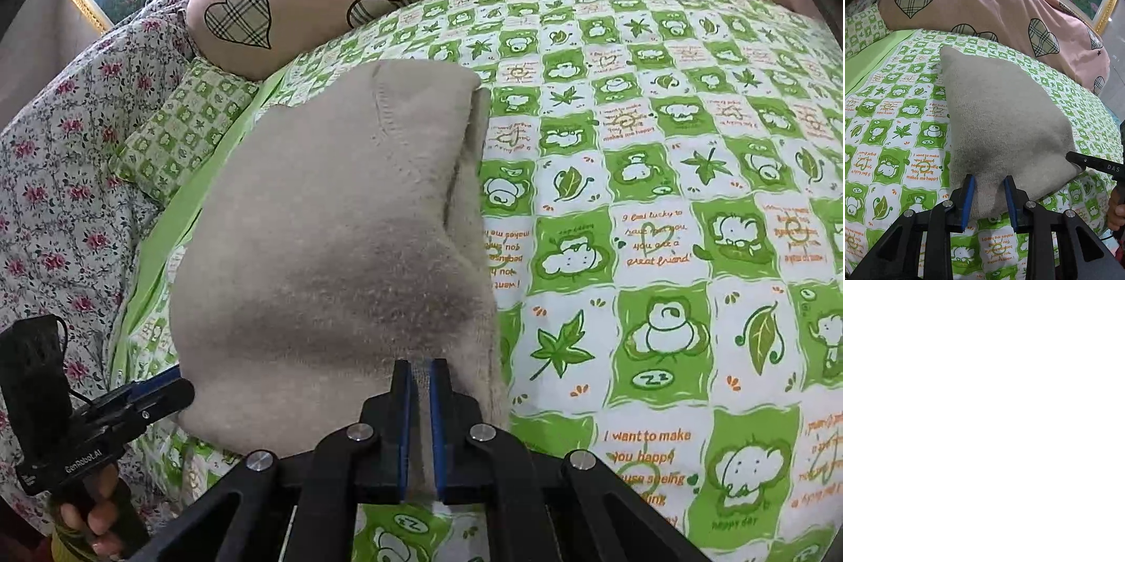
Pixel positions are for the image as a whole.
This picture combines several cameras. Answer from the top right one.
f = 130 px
Operator: The beige fleecy garment near column 1003, row 120 — depth (millimeters)?
Robot: About 148 millimeters.
Operator: farther from camera: the green-and-white patterned bedspread near column 884, row 133 or the spot at column 1083, row 123?
Robot: It's the spot at column 1083, row 123.
Operator: Which is at a greater distance from the camera, the spot at column 1015, row 178 or the spot at column 1071, row 199?
Robot: The spot at column 1071, row 199, I'd say.
Operator: what depth is the spot at column 967, row 173 at
Give it in millimeters.
Robot: Roughly 118 millimeters from the viewpoint.
Operator: Estimate how far from the lens the spot at column 1046, row 214 is. Give it in millimeters.
Robot: About 64 millimeters from the camera.
Operator: I need to know: is the spot at column 1001, row 248 nearer the camera than the spot at column 1034, row 131 is? Yes or no?
Robot: Yes.
Operator: In the actual world, the spot at column 1046, row 214 is how far from the green-and-white patterned bedspread near column 884, row 133 (millimeters)?
Robot: Just about 190 millimeters.
